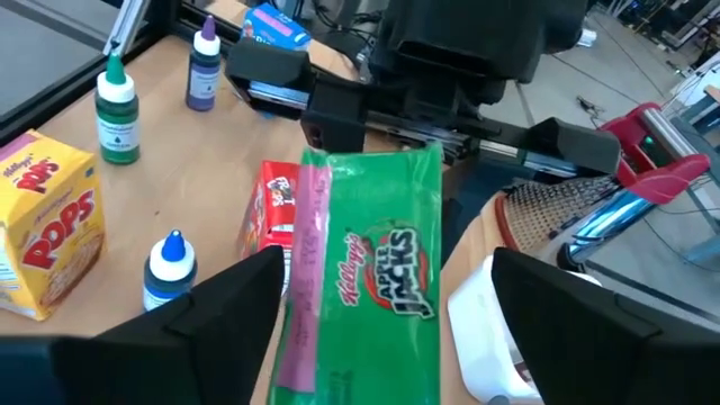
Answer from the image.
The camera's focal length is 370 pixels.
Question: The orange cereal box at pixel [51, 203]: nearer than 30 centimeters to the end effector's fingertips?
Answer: Yes

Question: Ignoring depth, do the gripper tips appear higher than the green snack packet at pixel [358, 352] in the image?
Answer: Yes

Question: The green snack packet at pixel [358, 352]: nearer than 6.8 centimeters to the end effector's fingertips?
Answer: Yes

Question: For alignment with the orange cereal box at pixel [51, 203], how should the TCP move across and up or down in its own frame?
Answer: 19.8 centimeters left, 2.4 centimeters down

